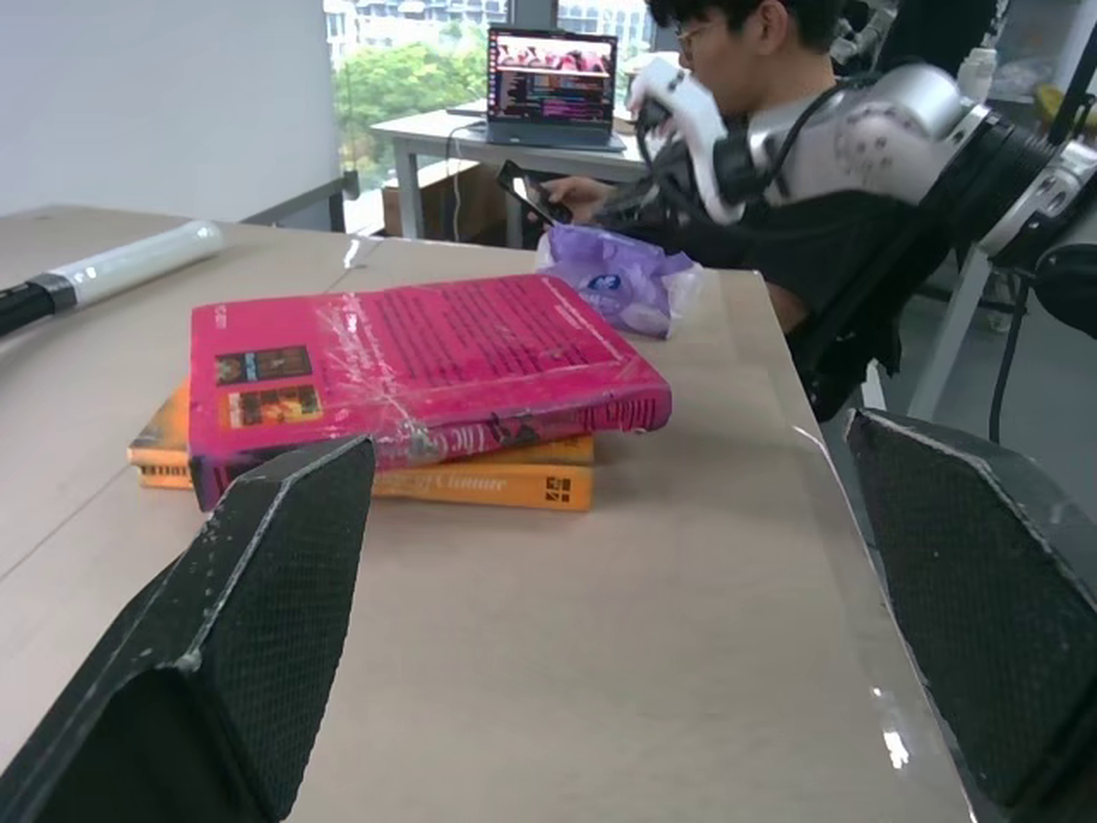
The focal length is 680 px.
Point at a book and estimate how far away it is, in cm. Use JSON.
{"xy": [412, 369], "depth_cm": 35.3}
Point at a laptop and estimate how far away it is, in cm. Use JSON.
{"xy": [552, 83], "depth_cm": 126.1}
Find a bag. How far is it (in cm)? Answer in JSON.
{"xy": [621, 282], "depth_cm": 53.3}
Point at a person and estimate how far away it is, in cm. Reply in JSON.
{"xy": [755, 67], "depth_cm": 80.7}
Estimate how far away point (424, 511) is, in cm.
33.0
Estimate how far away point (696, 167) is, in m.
0.422
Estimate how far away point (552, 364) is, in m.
0.366
